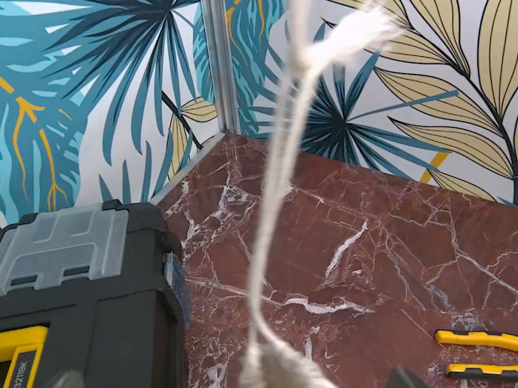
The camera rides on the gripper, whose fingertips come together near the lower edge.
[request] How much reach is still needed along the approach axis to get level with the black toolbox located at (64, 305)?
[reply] roughly 16.5 centimetres
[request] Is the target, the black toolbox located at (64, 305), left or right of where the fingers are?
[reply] left
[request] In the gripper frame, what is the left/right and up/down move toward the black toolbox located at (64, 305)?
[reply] 14.2 centimetres left; 13.7 centimetres down
